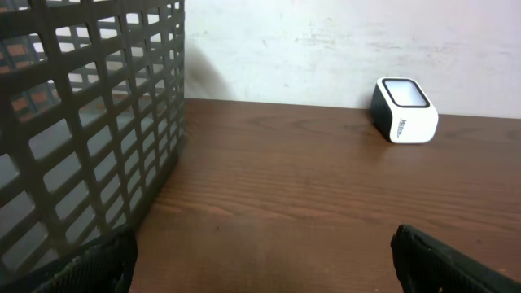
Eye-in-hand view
How far is it, along the gripper's heading, from the fingertips to the white barcode scanner?
a) 48.2 in
b) 26.3 in
c) 14.3 in
c)
Align with the white barcode scanner: left or right?
a) right
b) left
a)
